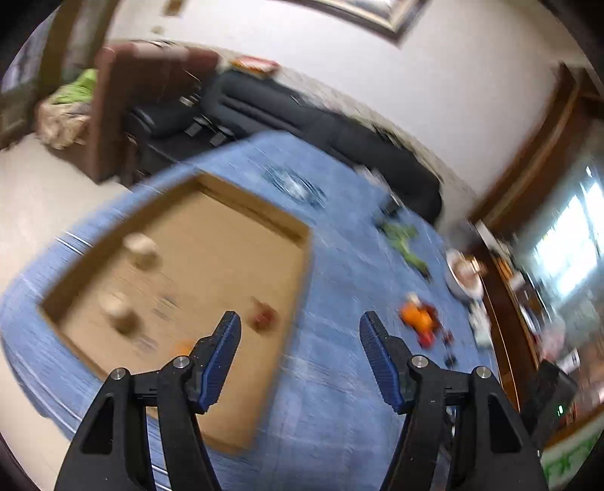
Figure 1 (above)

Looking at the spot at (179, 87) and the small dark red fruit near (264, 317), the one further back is the spot at (179, 87).
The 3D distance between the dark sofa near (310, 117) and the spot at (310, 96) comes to 0.266 metres.
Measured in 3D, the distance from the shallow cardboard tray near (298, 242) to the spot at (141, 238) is 0.224 metres.
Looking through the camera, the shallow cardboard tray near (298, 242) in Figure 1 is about 0.356 metres away.
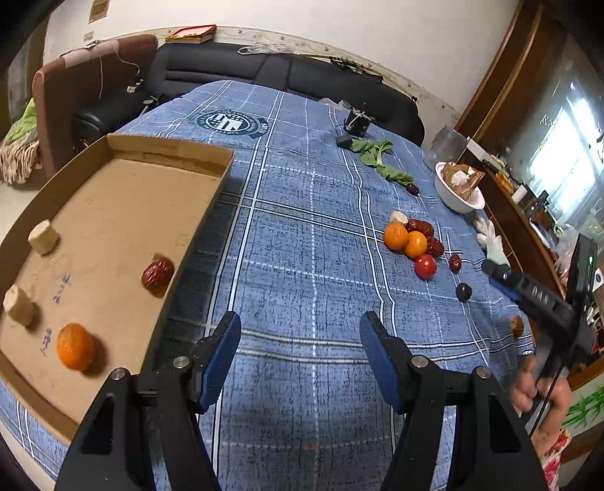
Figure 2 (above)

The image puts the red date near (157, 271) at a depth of 0.146 metres.
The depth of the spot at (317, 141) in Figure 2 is 0.408 metres.
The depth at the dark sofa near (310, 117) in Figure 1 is 1.247 metres.
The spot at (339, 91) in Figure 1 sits 1.310 metres from the camera.
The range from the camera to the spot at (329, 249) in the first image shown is 0.399 metres.
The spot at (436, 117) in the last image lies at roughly 1.236 metres from the camera.
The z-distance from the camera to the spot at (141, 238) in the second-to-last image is 0.207 metres.
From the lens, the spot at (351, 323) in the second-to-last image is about 0.308 metres away.
